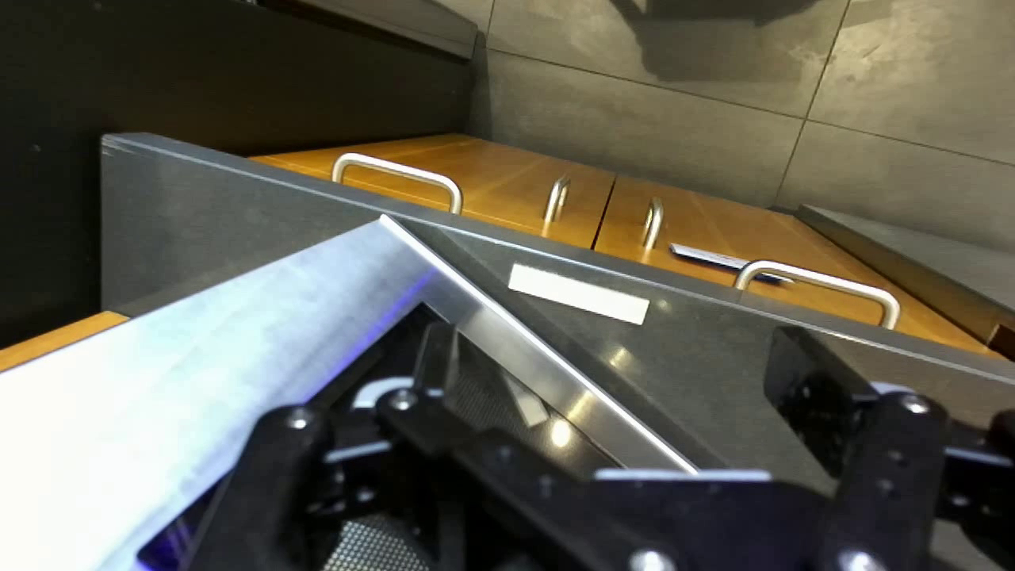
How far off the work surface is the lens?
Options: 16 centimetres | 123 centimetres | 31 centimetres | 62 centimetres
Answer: 31 centimetres
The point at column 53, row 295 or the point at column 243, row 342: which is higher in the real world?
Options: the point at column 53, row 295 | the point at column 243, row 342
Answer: the point at column 243, row 342
